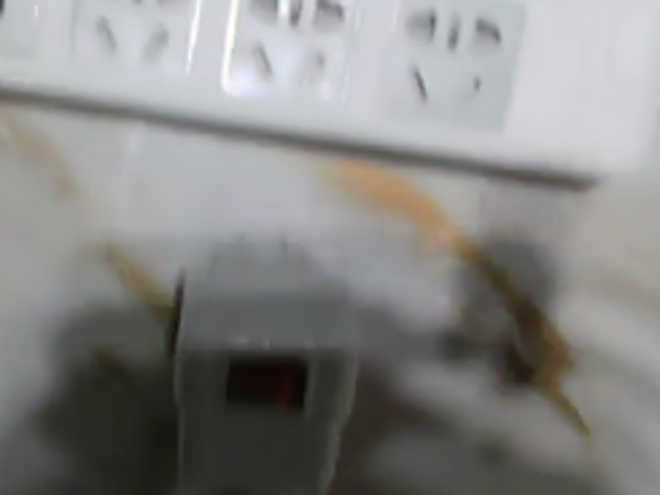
(1) Could you estimate how far the point at (68,294) is from the camera (cm)? Leave out the unit.
Solution: 35
(2) farther from camera: the point at (251,184) or the point at (313,490)?
Solution: point at (251,184)
(3) Tell me how far into the scene the point at (160,125) sits, measured from the camera. (Unit: cm) Leave out the unit.
Solution: 35
(4) Quick check: how far is the point at (68,294) from the point at (160,125) (cm)? Leave out the unit.
Solution: 6
